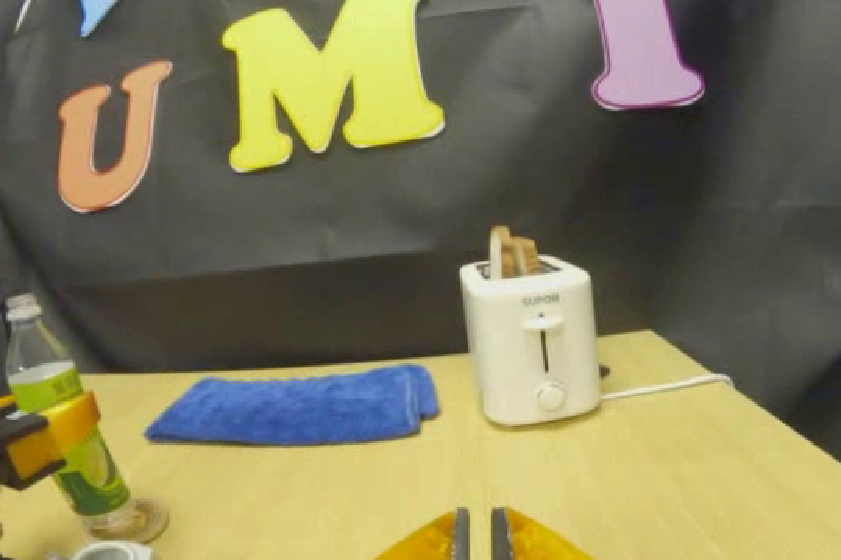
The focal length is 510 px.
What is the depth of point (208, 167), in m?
0.69
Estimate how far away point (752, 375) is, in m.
0.65
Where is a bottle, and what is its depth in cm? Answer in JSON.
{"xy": [39, 365], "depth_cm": 26.3}
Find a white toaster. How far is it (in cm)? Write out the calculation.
Location: (532, 326)
Edges: (471, 347), (595, 333)
Span in the image = √((595 - 471)² + (347 - 333)²) = 125 px
Physical span ≈ 11.8 cm
Depth = focal length · physical span / span in the image = 510 · 11.8 / 125 = 48.1 cm
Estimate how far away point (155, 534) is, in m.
0.32
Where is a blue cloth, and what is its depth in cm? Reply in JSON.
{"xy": [373, 404], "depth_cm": 55.0}
